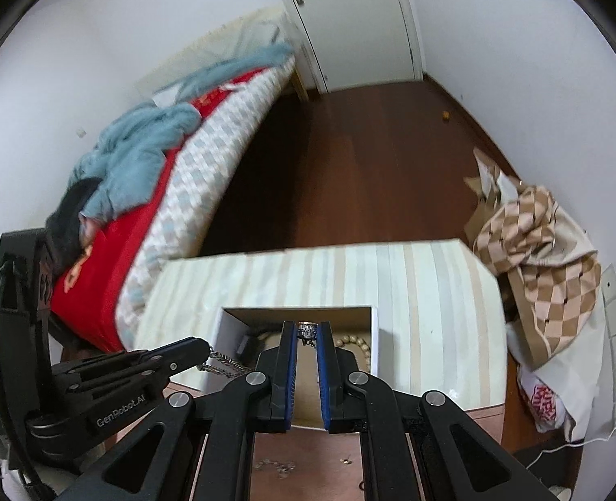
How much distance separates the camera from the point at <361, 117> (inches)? Approximately 56.8 in
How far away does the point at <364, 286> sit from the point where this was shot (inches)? Approximately 12.4 in
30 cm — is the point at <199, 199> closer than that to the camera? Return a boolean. False
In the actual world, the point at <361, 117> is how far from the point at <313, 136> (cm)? Approximately 35.3 cm
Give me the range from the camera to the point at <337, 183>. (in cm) Approximately 111.5 cm
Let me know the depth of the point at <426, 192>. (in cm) Approximately 93.9 cm
